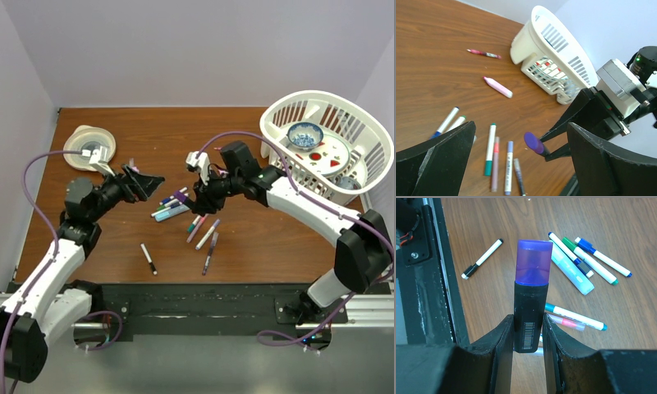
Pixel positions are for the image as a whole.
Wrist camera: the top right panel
Lateral offset, tool tip to the red pen at (483, 54) (meters)? A rough figure will do. -> left by 0.13 m
Which is closest to the pincers, the pink highlighter at (497, 86) or the purple cap at (534, 143)? -> the purple cap
Along the viewing direction, how far away is the red pen at (483, 54) (meters)? A rough figure will do. -> 0.50 m
